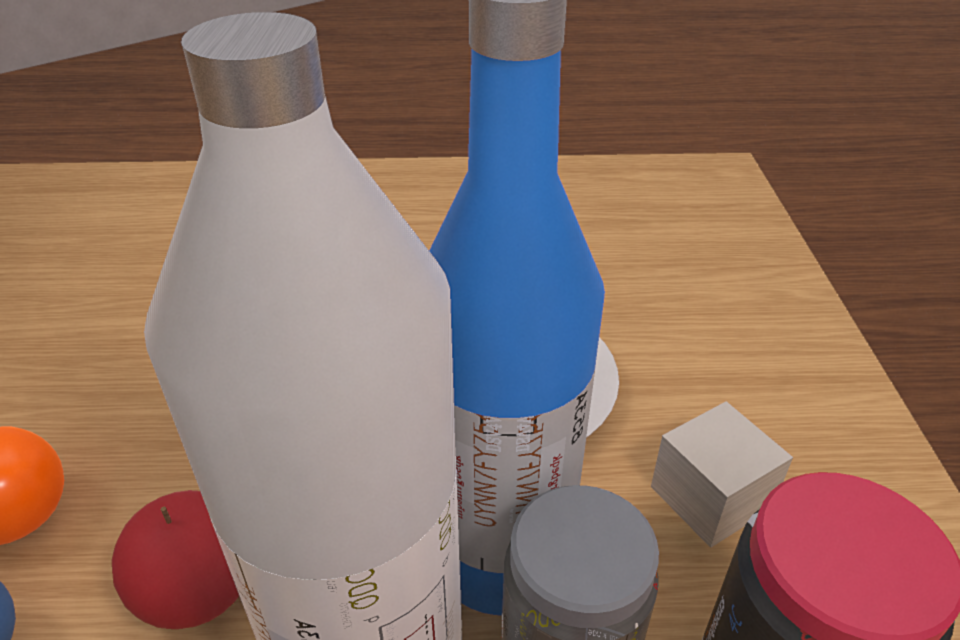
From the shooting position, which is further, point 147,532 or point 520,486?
point 147,532

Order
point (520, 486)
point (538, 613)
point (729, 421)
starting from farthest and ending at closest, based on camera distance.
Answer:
1. point (729, 421)
2. point (520, 486)
3. point (538, 613)

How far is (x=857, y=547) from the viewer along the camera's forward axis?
284mm

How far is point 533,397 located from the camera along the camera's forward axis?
297 mm

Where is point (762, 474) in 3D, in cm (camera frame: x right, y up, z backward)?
(15.1, -8.2, -41.2)

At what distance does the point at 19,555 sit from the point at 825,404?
498 mm

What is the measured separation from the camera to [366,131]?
7.435 ft

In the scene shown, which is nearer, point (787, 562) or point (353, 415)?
point (353, 415)

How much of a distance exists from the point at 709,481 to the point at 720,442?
0.029m

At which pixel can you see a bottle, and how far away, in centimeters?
(515, 292), 27.4 centimeters

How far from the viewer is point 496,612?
399mm

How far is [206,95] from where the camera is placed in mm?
174

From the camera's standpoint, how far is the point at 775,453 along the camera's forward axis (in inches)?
16.66

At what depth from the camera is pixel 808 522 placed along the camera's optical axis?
292 millimetres

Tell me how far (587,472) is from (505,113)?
0.281 m

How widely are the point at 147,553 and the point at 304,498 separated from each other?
18.8 cm

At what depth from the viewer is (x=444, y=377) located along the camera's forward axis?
0.231m

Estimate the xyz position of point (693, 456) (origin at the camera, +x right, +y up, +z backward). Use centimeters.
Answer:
(11.6, -7.4, -42.2)
